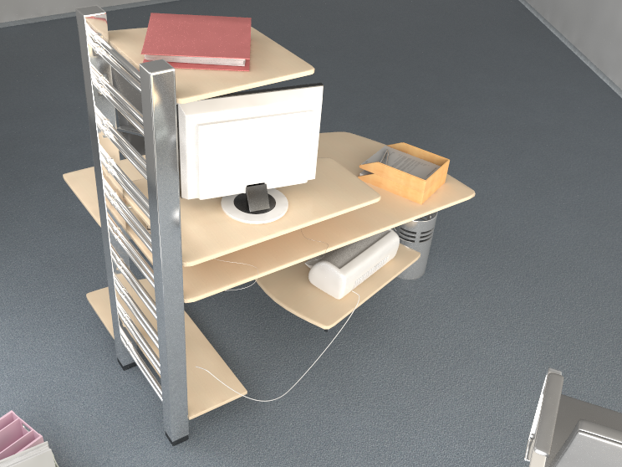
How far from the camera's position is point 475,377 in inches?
131

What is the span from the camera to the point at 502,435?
10.0ft

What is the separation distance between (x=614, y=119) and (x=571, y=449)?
428cm

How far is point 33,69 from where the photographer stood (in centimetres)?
553

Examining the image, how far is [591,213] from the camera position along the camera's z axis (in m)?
4.48

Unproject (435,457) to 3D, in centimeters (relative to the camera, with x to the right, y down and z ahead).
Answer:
(49, 89, 295)

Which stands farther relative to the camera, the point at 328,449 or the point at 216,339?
the point at 216,339

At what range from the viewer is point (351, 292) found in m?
3.29

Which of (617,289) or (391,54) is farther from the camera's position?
(391,54)

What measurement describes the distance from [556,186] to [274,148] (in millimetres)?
2696

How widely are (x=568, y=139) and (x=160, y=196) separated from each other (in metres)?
3.83

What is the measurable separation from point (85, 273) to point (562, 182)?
9.74 feet

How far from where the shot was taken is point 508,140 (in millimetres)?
5172

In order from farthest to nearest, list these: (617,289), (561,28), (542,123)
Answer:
(561,28) > (542,123) > (617,289)

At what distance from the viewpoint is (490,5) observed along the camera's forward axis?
293 inches

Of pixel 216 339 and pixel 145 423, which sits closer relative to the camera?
pixel 145 423

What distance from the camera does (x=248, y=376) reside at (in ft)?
10.6

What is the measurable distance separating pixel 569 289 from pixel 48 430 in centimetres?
263

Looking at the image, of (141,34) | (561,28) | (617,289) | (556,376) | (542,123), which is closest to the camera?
(556,376)

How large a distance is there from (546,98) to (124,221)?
403 centimetres

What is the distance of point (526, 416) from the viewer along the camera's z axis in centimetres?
316

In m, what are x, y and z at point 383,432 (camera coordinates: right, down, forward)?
(0.30, 0.81, 3.03)

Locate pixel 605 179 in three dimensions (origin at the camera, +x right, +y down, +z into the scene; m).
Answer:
(1.89, -0.35, 4.83)
